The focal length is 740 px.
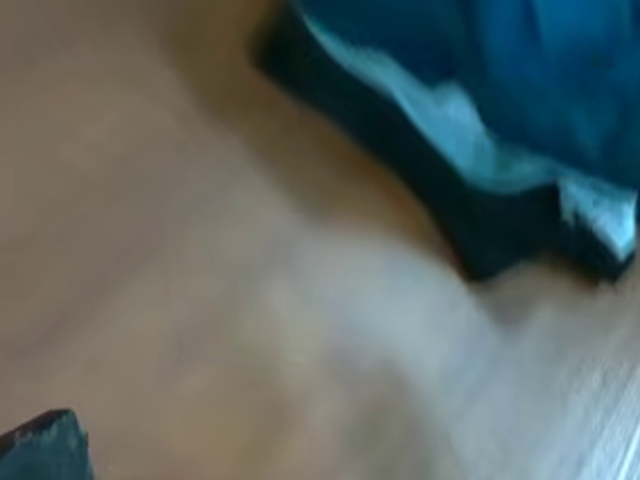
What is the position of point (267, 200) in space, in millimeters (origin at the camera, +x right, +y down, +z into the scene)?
(-26, -22, 405)

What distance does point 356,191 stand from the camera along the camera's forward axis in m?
0.423

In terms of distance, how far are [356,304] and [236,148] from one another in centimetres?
10.7

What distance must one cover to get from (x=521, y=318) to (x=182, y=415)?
0.635 ft

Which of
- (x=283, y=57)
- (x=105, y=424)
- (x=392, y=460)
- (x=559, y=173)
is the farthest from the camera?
(x=283, y=57)

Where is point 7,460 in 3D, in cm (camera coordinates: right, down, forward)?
(-3.3, 2.3, 8.7)

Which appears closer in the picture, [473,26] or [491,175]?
[473,26]

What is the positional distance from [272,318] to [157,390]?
0.206ft

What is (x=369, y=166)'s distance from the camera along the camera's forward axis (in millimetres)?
433

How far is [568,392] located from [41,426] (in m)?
0.363

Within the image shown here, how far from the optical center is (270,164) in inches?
16.31

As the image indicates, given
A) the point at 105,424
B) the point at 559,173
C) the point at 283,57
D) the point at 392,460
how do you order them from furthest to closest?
the point at 283,57
the point at 559,173
the point at 392,460
the point at 105,424

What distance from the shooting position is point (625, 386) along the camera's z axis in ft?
1.382

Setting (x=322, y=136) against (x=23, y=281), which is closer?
(x=23, y=281)

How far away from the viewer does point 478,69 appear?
35.5cm

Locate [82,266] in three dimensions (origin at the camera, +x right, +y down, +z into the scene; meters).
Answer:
(-0.106, 0.011, 0.362)

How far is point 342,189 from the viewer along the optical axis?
0.421 metres

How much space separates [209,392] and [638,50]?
0.869ft

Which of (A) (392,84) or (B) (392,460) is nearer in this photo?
(B) (392,460)

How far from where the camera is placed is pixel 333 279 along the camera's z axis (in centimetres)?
39.6

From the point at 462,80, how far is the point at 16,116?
22.2 centimetres

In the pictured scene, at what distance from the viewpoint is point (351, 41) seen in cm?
39.3

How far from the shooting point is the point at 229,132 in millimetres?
415
